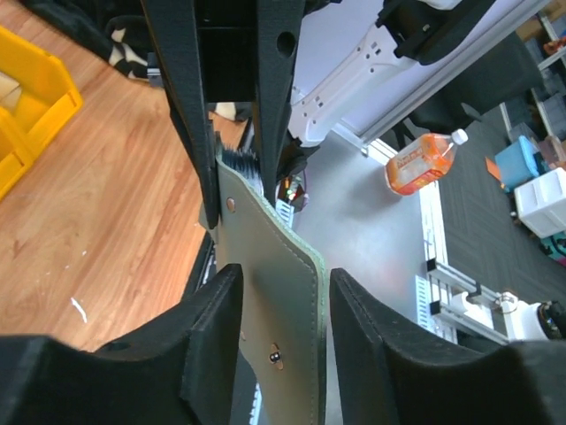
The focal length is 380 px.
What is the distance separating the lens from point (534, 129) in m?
4.441

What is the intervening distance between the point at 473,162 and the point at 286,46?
4.026 metres

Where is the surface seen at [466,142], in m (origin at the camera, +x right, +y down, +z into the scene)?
(1.844, -0.697, 3.829)

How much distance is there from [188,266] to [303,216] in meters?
0.264

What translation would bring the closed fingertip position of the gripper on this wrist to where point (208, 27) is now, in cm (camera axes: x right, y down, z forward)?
(-3.3, -10.4, 2.3)

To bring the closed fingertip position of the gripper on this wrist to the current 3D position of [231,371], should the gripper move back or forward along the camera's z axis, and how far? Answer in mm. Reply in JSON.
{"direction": "back", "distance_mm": 27}

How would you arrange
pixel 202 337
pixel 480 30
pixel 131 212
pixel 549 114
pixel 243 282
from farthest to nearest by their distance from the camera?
1. pixel 549 114
2. pixel 480 30
3. pixel 131 212
4. pixel 243 282
5. pixel 202 337

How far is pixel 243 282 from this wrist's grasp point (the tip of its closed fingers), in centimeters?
1.6

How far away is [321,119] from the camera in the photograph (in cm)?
54.7

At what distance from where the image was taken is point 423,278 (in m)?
0.869

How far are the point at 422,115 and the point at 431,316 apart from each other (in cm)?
175.9

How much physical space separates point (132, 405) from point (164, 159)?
59.6 cm

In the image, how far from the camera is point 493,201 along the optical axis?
11.665 ft

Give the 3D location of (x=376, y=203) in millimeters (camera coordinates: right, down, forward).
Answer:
(218, -21, 894)

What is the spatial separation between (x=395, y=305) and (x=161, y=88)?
0.609 meters

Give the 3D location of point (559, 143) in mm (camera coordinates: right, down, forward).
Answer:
(2923, -724, 4006)

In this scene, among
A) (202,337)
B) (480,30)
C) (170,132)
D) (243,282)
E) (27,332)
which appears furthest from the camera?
(480,30)

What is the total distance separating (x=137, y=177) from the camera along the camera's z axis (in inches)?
22.45

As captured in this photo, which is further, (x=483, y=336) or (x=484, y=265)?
(x=484, y=265)

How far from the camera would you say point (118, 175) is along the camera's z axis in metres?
0.553

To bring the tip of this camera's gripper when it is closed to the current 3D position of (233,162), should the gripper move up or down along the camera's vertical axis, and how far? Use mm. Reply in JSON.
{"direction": "up", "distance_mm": 43}

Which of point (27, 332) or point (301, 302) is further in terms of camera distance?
point (27, 332)

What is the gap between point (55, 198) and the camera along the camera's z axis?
0.488 metres

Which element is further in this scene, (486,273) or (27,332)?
(486,273)

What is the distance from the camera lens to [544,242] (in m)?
3.724

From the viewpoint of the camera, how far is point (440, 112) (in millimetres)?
2363

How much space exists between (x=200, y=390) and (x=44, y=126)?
51.5 centimetres
